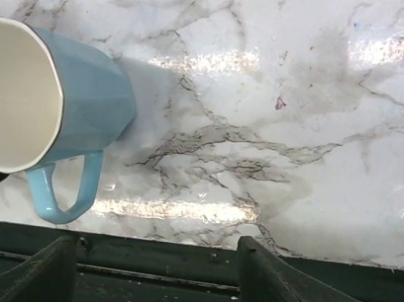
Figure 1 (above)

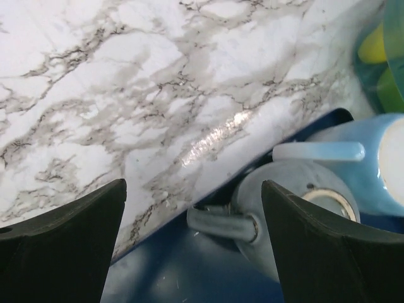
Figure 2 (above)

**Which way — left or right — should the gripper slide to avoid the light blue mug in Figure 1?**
right

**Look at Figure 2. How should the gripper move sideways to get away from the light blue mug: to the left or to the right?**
left

